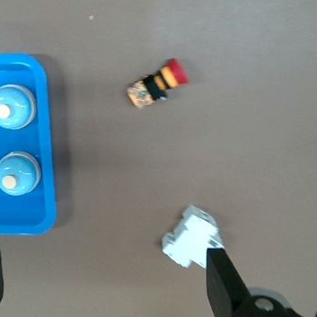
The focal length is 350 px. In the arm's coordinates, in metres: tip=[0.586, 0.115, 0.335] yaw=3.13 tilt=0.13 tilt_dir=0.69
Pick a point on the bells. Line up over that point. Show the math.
Bells: at (12, 106)
Spot straight below the gripper: (140, 123)
Offset right in the image ≈ -0.167 m
Offset up in the image ≈ 0.031 m
Image right, in the arm's axes = (cos(yaw), sin(yaw)) = (cos(3.13), sin(3.13)) = (-1.000, 0.012)
Image up, in the arm's axes = (-sin(yaw), cos(yaw)) = (-0.012, -1.000)
Move = offset right · image right + offset up · image up = -0.167 · (-1.000, 0.012) + 0.031 · (-0.012, -1.000) = (0.167, -0.033) m
Goal = tip + move = (0.586, 0.115) + (0.167, -0.033) = (0.753, 0.082) m
Length of the move = √(0.167² + (-0.033)²) = 0.170 m
Lined up to begin with (within 0.02 m)? 0.170 ≥ 0.02, so no
